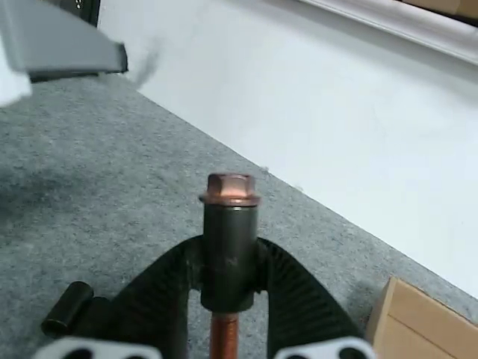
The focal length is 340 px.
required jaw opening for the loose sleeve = 0.7 inches
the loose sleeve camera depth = 8.5 inches
